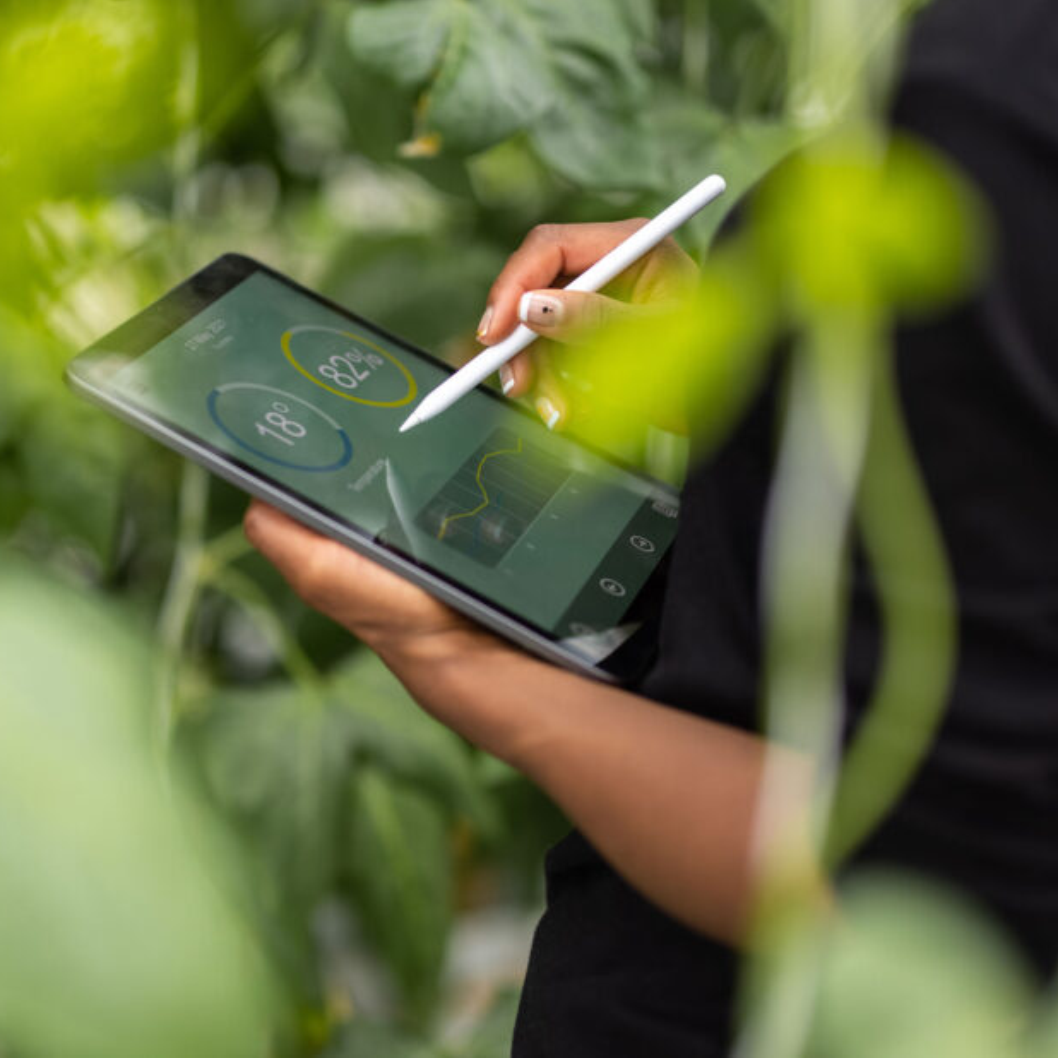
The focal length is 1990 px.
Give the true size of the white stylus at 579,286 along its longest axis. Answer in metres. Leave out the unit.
0.146
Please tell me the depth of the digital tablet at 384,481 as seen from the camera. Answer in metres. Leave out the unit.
0.746
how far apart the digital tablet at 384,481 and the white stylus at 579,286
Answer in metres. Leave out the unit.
0.108
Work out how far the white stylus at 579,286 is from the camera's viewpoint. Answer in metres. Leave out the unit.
0.699
